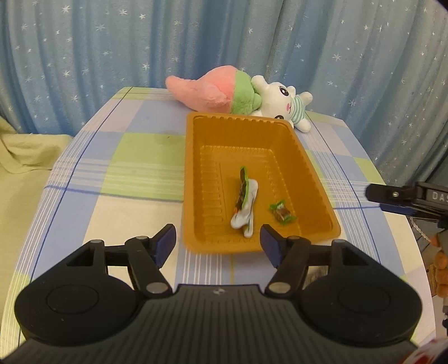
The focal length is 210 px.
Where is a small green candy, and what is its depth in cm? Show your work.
Pixel: (282, 215)
Edges: (275, 203), (289, 223)
Span in the image = sqrt((289 - 275)^2 + (223 - 203)^2) = 24 px
Actual span ≈ 4.0 cm
Distance from the camera = focal length * actual span / span in the image = 210 * 4.0 / 24 = 35.0 cm
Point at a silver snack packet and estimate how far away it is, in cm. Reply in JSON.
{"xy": [244, 207], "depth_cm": 30.9}
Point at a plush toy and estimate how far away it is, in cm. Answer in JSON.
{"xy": [241, 92], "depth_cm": 43.7}
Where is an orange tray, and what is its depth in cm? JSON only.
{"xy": [313, 179], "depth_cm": 31.7}
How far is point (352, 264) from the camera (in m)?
0.074
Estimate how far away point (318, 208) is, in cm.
29.6
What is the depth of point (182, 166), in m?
0.389
